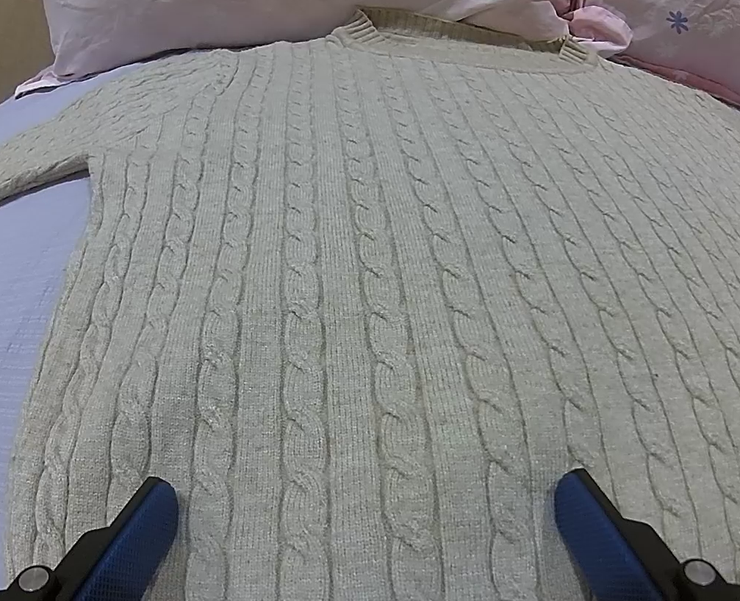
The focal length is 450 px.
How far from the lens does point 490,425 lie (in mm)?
110

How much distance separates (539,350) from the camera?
4.89 inches

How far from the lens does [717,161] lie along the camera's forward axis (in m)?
0.21

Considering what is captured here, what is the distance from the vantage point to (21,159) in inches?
8.45

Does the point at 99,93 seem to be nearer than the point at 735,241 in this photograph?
No

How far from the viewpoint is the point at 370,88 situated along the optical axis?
23.7cm

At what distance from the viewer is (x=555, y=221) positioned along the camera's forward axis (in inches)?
6.35

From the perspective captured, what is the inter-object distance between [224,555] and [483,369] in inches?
3.27

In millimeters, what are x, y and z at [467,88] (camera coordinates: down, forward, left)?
(-125, 240, -57)

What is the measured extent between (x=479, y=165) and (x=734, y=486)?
0.512 feet

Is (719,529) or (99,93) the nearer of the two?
(719,529)

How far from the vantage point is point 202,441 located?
10.8 centimetres

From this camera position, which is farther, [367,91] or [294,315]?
[367,91]

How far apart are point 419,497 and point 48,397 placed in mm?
114

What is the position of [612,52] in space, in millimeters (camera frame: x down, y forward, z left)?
(-226, 314, -212)

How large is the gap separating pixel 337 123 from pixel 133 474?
0.17m

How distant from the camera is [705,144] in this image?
0.22m

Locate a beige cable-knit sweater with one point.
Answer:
(368, 256)
